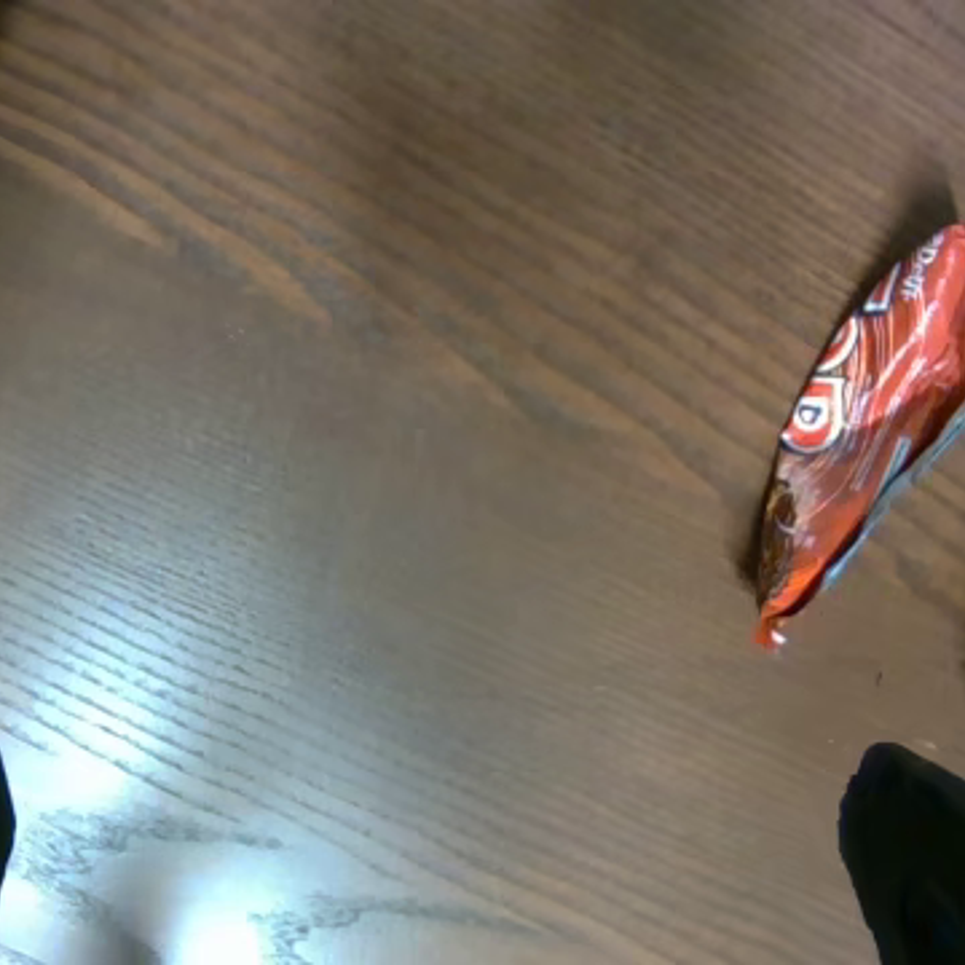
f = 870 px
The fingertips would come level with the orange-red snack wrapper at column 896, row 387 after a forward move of 22.8 cm.
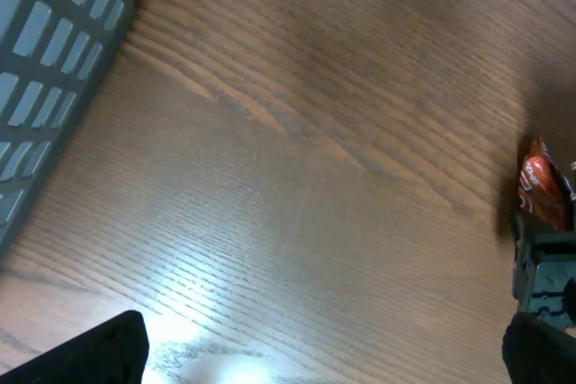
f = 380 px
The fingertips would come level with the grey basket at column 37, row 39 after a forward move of 12.6 cm.
